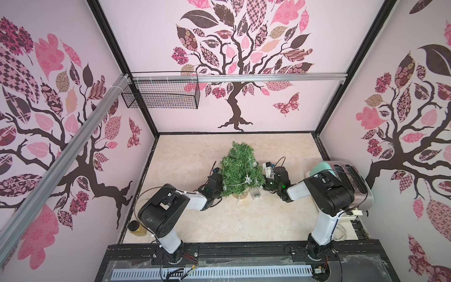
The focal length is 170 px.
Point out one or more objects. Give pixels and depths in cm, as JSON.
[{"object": "black wire basket", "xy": [185, 94], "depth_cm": 82.9}]
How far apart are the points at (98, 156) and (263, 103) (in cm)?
93.5
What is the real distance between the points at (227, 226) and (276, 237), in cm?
23.8
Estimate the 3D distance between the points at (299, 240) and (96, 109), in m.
1.058
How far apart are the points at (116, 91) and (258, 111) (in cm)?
81.2
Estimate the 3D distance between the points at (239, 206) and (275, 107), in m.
0.687
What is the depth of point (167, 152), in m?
1.148
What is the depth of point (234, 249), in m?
0.769
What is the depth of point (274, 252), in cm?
77.0
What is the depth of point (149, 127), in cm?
118.5
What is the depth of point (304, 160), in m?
1.087
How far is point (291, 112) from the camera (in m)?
1.180
